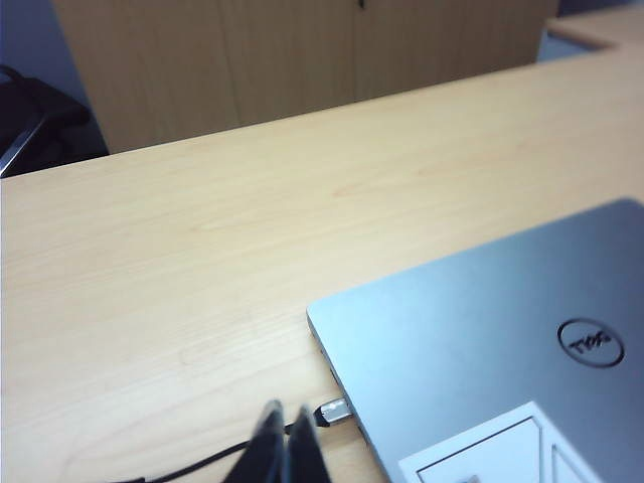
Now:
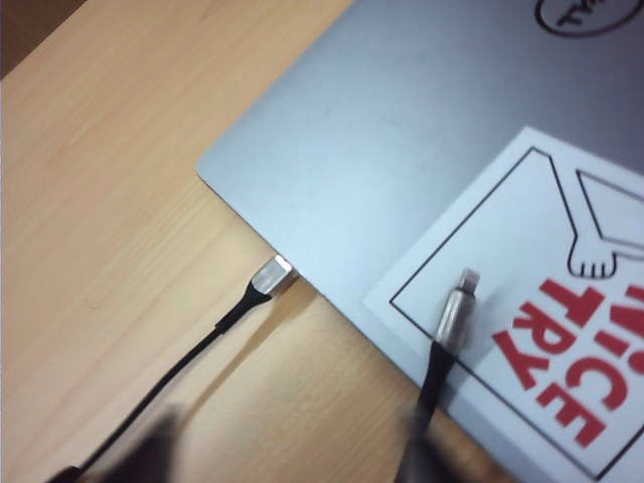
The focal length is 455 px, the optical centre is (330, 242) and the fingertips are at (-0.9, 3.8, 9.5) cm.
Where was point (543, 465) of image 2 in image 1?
out of view
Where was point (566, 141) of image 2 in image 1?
[553, 423]
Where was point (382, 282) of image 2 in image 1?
[415, 456]
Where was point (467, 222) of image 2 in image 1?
[480, 444]
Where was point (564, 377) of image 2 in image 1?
out of view
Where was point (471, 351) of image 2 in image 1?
out of view
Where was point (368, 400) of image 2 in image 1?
out of view
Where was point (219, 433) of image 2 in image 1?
out of view
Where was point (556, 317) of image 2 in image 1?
out of view
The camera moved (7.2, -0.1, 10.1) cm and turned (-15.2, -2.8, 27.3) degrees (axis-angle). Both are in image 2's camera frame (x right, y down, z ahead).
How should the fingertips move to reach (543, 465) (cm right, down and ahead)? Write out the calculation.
In image 1: out of view, so can't triangulate
Depth: about 12.1 cm
Right of the camera = (x - centre x) * depth / focal length = (543 - 330) * 12.1 / 455 = 5.7 cm
Down from the camera = (y - centre y) * depth / focal length = (465 - 242) * 12.1 / 455 = 5.9 cm
Offset = (right, down, depth) - fingertips = (5.7, 5.9, 12.1) - (-0.9, 3.8, 9.5) = (6.6, 2.1, 2.6) cm
Would the fingertips close on that exact spot? no
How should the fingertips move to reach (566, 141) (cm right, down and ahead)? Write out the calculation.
In image 1: (553, 423)
Lens distortion: small
Without the rotation = (553, 423) rotated by (15.2, 2.8, -27.3) degrees = (602, 178)
Parallax in y = 178 - 141 = 37 px
Pixels from centre = 178 - 242 = -64 px
Depth = (focal length * move down - pixels from centre * move ahead) / parallax = (455 * (-0.1) - (-64) * 10.1) / 37 = (-45.5 - (-646.4)) / 37 = 600.9 / 37 = 16.2 cm
Right of the camera = (x - centre x) * depth / focal length = (566 - 330) * 16.2 / 455 = 8.4 cm
Down from the camera = (y - centre y) * depth / focal length = (141 - 242) * 16.2 / 455 = -3.6 cm
Offset = (right, down, depth) - fingertips = (8.4, -3.6, 16.2) - (-0.9, 3.8, 9.5) = (9.3, -7.4, 6.7) cm
Would the fingertips close on that exact spot? no
